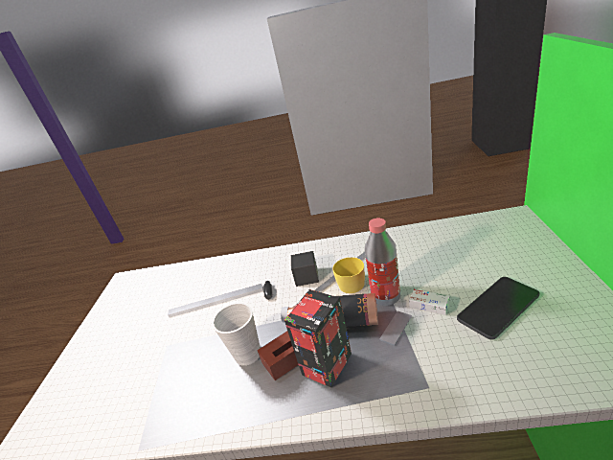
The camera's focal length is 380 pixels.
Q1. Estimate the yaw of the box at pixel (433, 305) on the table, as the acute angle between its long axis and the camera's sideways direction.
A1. 30°

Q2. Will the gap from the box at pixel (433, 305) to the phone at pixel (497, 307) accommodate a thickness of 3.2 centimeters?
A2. Nope

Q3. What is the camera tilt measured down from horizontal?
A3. 32°

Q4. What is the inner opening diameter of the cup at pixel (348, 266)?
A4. 6.3 centimeters

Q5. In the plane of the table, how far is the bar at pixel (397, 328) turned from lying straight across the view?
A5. 54°

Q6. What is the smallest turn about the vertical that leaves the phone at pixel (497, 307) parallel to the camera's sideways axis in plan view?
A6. 36°

